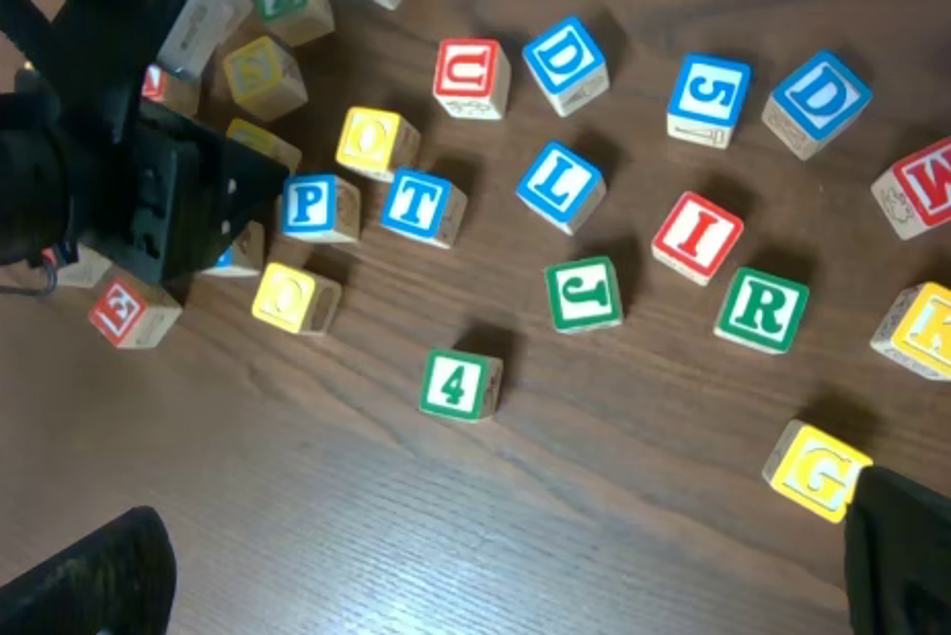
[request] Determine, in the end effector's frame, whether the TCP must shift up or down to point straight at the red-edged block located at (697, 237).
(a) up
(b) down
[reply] (b)
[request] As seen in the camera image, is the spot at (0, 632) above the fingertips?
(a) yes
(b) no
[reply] (b)
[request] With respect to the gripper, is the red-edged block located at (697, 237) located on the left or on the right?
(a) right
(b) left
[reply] (a)
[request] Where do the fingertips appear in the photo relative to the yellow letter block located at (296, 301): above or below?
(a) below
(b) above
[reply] (a)
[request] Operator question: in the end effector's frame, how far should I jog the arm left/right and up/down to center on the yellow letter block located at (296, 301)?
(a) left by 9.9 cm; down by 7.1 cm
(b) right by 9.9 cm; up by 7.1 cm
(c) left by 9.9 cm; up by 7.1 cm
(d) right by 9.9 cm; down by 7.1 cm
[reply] (a)
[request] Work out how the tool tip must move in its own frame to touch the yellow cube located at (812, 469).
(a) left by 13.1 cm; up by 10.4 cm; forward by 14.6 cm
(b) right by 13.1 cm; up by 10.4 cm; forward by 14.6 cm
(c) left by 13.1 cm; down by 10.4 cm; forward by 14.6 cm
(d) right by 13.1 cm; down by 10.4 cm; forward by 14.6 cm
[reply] (d)
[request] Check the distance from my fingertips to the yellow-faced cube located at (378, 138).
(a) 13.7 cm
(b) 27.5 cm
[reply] (b)
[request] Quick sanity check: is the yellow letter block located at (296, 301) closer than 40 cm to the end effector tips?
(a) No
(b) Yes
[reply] (b)
